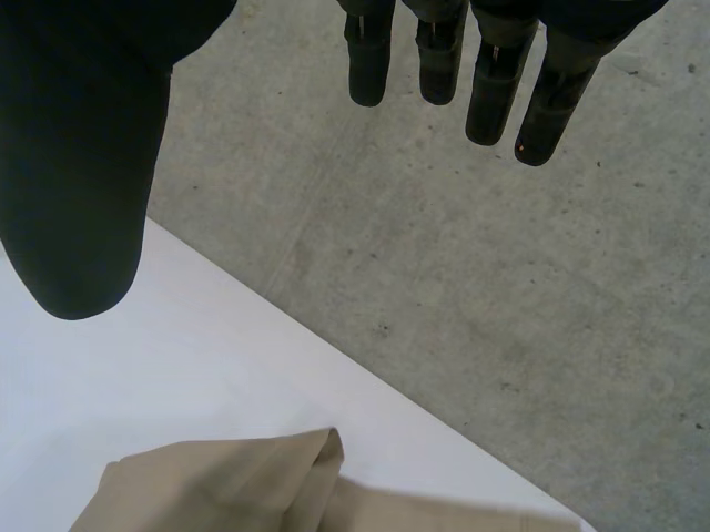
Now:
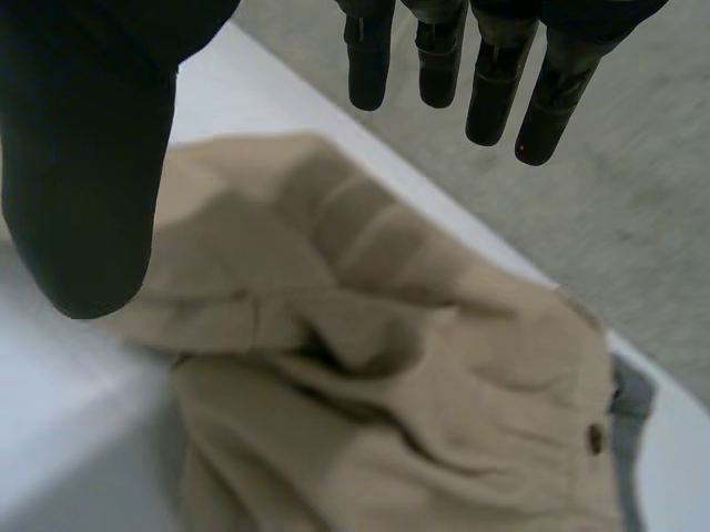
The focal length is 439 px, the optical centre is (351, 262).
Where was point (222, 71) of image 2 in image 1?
[143, 281]
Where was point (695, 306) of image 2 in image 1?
[569, 439]
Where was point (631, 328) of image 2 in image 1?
[526, 464]
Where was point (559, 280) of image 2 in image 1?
[460, 428]
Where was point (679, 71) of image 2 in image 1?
[512, 258]
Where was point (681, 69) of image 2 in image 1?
[513, 256]
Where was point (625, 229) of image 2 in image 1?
[502, 380]
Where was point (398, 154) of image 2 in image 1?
[308, 327]
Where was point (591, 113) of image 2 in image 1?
[458, 289]
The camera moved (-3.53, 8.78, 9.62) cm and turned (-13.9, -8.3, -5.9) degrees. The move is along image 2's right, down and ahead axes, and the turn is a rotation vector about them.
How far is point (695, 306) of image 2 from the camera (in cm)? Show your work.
In image 1: (569, 439)
Lens distortion: small
With the camera's turn undone = (569, 439) rotated by (13.9, 8.3, 5.9) degrees = (620, 358)
Shift in x = 620 − 695 = -75 px
Pixels from centre = 620 − 351 = 269 px
Depth = (focal length × move right − pixels from centre × move ahead) / shift = (439 × (-3.53) − 269 × 9.62) / (-75) = (-1549.67 − 2587.78) / (-75) = -4137.45 / (-75) = 55.2 cm
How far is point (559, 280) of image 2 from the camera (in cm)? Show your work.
In image 1: (460, 428)
Lens distortion: small
With the camera's turn undone = (460, 428) rotated by (13.9, 8.3, 5.9) degrees = (509, 332)
Shift in y = 332 − 280 = 52 px
Pixels from centre = 332 − 262 = 70 px
Depth = (focal length × move down − pixels from centre × move ahead) / shift = (439 × 8.78 − 70 × 9.62) / 52 = (3854.42 − 673.4) / 52 = 3181.02 / 52 = 61.2 cm
